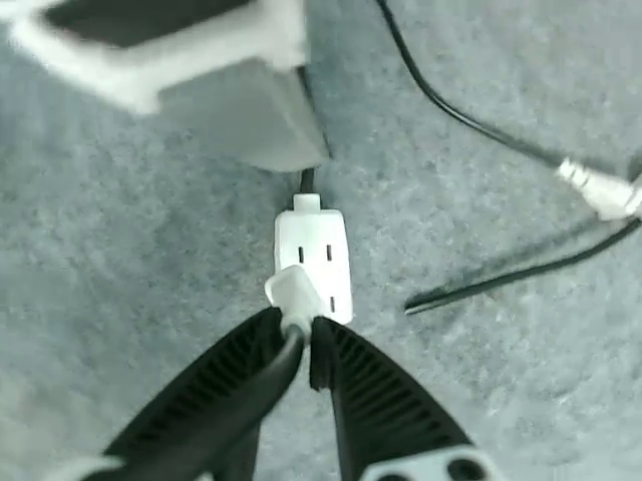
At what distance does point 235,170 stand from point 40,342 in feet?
0.349

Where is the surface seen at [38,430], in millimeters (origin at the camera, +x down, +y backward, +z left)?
(78, -186, 121)

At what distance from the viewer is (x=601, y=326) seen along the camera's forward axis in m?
0.228

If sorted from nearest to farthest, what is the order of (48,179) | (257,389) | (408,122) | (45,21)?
1. (45,21)
2. (257,389)
3. (48,179)
4. (408,122)

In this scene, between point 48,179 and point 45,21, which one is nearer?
point 45,21

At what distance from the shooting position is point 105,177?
7.59 inches

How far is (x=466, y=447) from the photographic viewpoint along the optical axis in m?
0.079

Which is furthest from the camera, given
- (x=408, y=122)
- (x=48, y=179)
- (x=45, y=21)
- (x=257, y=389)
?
(x=408, y=122)

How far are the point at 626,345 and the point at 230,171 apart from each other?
8.42 inches

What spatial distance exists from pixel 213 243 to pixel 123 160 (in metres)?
0.051

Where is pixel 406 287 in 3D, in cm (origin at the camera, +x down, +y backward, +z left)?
(2.2, -21.1, -3.5)

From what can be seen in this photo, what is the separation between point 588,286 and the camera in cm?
22.8

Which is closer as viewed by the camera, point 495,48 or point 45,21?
point 45,21

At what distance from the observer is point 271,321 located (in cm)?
11.7

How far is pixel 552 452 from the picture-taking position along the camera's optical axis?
21.9 cm

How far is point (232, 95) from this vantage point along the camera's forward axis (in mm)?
86

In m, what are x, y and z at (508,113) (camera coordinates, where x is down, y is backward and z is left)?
(-0.063, -0.225, -0.087)

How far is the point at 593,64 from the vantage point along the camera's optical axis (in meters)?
0.235

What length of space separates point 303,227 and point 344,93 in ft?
0.227

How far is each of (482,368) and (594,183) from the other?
104mm

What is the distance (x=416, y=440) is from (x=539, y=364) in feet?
0.540

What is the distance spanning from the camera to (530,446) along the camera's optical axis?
217mm

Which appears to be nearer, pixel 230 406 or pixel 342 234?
pixel 230 406
